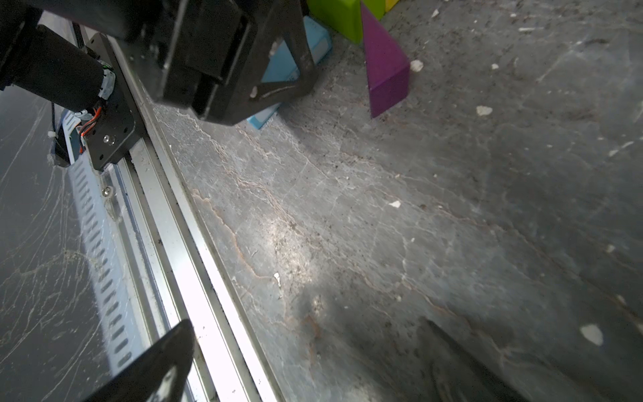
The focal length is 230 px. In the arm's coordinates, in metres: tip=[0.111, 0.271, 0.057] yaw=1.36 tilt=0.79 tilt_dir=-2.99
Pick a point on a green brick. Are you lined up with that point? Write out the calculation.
Green brick: pixel (336, 17)
Spot straight below the gripper: (336, 310)
Gap right in the picture ~ 0.009 m
Gap up in the picture ~ 0.189 m
Picture right, in the arm's axes = (cos(yaw), sin(yaw)) = (cos(1.36), sin(1.36)) = (0.209, 0.978)
Picture up, in the arm's axes = (-sin(yaw), cos(yaw)) = (-0.978, 0.209)
Move = gap right * picture right + gap up * picture up = 0.009 * (0.209, 0.978) + 0.189 * (-0.978, 0.209) = (-0.183, 0.048) m
Goal = tip + move = (0.111, 0.271) + (-0.183, 0.048) = (-0.072, 0.319) m
Length of the move = sqrt((-0.183)**2 + 0.048**2) = 0.189 m
Lined up (within 0.02 m)? 0.189 >= 0.02, so no
